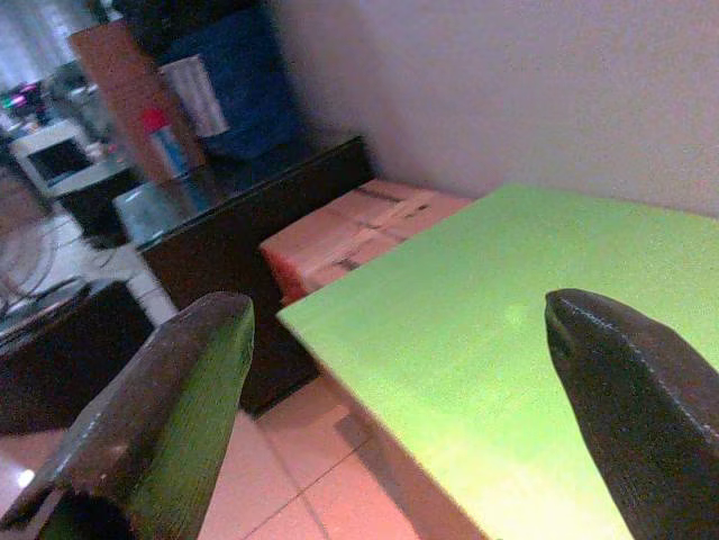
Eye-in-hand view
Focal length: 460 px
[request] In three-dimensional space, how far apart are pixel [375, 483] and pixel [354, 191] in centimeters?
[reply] 60.9
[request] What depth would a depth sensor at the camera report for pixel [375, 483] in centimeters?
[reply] 90.9
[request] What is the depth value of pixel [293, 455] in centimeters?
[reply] 101.6
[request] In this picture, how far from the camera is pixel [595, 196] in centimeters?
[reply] 63.9
